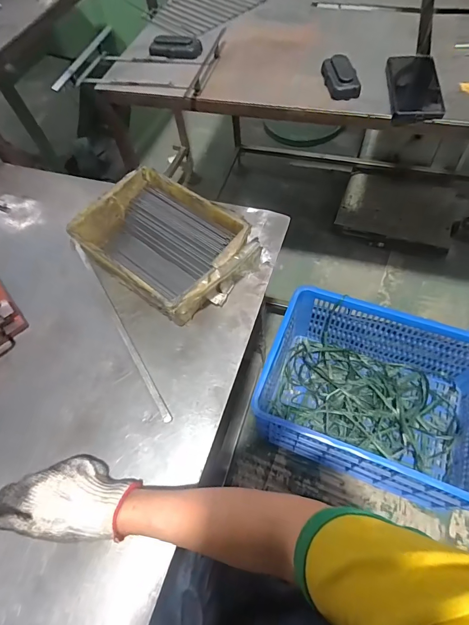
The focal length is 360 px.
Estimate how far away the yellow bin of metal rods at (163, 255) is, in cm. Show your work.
Edges: (115, 184), (239, 279)
Actual size ≈ 24.4 cm
Apparent size = √((239 − 115)² + (279 − 184)²) = 156 px
Distance = focal length × actual size ÷ apparent size = 360 × 24.4 ÷ 156 = 56.3 cm
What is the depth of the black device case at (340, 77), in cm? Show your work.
Edges: (332, 56), (348, 100)
Actual size ≈ 8.4 cm
Apparent size = √((348 − 332)² + (100 − 56)²) = 47 px
Distance = focal length × actual size ÷ apparent size = 360 × 8.4 ÷ 47 = 64.3 cm
